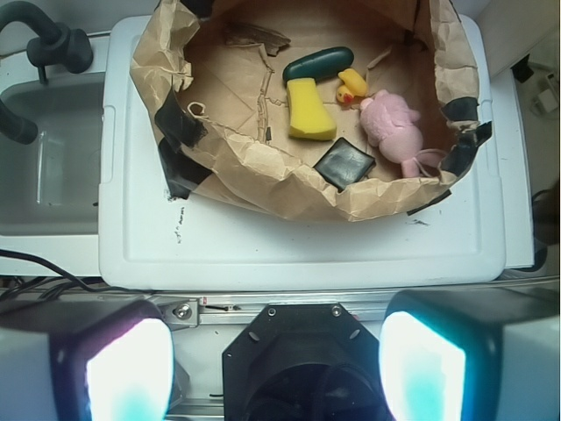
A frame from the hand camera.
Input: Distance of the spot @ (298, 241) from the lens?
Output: That's 27.4 centimetres.
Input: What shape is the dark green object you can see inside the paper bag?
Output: Long with rounded ends
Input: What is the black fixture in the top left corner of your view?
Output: It is a tap over a sink.
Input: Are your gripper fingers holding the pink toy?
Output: No, the pink toy is lying in the paper bag, away from your gripper.
